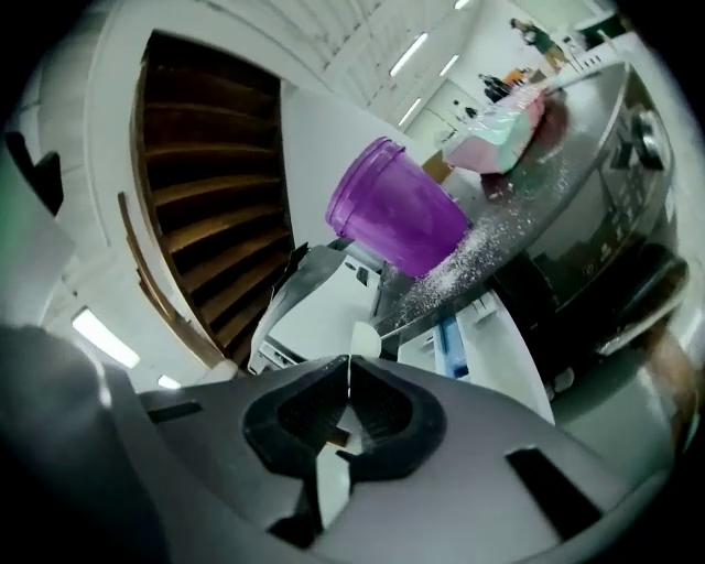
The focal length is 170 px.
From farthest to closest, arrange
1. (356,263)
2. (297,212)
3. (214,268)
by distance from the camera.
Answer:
(297,212)
(214,268)
(356,263)

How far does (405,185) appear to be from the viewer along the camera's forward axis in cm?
18.2

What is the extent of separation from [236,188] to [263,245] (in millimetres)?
540

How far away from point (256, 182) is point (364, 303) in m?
1.350

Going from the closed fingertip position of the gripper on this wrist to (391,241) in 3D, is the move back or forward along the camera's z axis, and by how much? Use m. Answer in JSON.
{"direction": "forward", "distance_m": 0.111}

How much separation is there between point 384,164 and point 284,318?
1.547ft

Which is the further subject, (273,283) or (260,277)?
(273,283)

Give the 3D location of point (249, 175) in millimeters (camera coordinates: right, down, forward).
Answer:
(-862, -852, 1140)

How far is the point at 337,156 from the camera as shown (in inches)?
51.87

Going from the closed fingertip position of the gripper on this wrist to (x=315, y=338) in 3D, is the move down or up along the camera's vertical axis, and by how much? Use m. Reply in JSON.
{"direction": "down", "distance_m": 0.137}

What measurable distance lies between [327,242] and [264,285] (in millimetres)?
814

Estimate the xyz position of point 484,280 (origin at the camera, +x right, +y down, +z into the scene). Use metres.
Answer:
(0.113, 0.003, 0.121)

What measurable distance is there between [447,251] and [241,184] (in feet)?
4.695

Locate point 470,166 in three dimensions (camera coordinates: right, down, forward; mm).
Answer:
(210, -195, 226)

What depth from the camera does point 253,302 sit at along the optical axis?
1.469 m

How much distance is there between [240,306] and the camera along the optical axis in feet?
4.412

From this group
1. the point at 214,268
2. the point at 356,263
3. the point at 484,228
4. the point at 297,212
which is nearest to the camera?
the point at 484,228

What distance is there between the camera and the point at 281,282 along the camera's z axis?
62.9 centimetres

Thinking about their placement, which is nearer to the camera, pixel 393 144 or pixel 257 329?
pixel 393 144

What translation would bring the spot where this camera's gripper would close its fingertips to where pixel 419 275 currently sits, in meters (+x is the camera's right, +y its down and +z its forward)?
(0.107, -0.055, 0.132)

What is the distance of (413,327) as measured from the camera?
0.194 metres

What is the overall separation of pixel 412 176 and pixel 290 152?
169.5 cm

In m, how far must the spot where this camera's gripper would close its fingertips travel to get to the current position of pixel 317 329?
0.401

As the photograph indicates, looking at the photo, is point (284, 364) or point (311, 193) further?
point (311, 193)

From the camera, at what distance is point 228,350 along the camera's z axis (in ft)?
3.798

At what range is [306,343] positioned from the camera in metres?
0.494

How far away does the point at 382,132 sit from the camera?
1186mm
